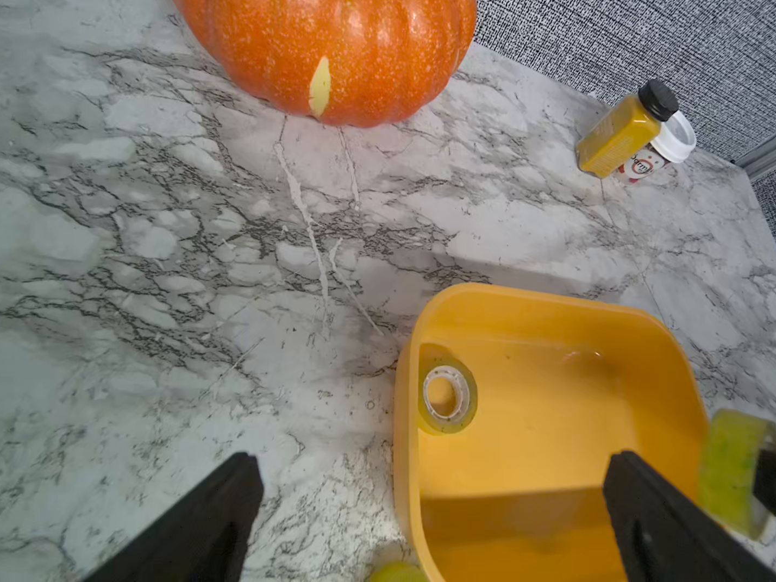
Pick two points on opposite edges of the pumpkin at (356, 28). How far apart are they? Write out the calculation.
Actual span ≈ 19.4 cm
Edges: (191, 28), (474, 28)
Span in the image = 474 - 191 = 283 px
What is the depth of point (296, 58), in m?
0.224
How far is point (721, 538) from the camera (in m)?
0.064
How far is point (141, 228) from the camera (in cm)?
22.5
